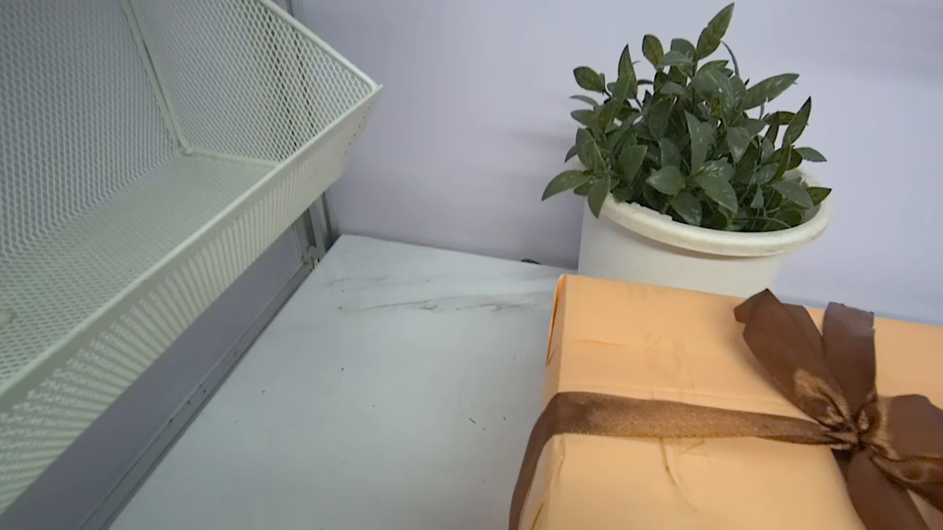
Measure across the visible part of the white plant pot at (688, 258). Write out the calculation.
True size ≈ 13.1 cm
Edge pixels: (580, 246), (805, 246)
Size in pixels = 805 - 580 = 225 px
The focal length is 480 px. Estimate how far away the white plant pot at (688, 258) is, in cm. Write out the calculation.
Distance from the camera = focal length × true size / size in pixels = 480 × 13.1 / 225 = 27.9 cm
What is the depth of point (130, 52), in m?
0.243
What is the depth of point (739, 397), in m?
0.181
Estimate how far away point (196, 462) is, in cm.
29.8
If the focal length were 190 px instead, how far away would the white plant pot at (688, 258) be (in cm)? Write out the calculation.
Distance from the camera = focal length × true size / size in pixels = 190 × 13.1 / 225 = 11.1 cm
